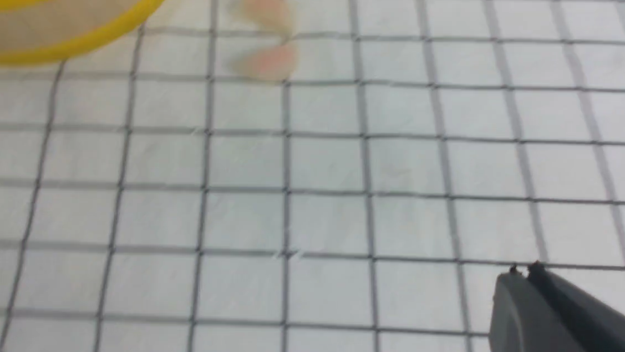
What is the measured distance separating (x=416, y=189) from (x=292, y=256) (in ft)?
0.274

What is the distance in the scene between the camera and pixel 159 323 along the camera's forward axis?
0.883 feet

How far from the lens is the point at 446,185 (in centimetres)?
29.9

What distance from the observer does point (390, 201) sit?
0.968 ft

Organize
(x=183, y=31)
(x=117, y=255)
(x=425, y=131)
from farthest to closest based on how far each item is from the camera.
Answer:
(x=183, y=31) > (x=425, y=131) > (x=117, y=255)

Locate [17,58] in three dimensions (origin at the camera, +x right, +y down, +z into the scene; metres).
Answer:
(-0.191, -0.076, 0.337)

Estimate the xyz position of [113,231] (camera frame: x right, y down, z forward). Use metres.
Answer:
(-0.113, 0.032, 0.292)

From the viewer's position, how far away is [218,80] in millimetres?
334

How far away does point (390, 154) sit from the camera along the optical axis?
0.308 metres

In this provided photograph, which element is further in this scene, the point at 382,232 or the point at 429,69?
the point at 429,69

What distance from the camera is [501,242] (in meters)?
0.283

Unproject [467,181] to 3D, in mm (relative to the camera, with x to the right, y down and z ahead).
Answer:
(93, 4, 300)

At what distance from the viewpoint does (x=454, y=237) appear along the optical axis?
0.935ft

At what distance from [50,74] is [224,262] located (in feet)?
0.579

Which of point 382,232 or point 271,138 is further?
point 271,138

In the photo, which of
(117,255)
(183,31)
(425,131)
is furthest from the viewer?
(183,31)

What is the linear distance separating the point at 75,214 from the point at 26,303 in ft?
0.177

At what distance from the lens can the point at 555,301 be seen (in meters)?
0.093

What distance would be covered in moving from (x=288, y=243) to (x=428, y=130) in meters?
0.114

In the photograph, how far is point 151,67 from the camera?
340mm

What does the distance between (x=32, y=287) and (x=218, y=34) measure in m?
0.194

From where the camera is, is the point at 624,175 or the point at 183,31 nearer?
the point at 624,175

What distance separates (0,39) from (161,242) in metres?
0.166
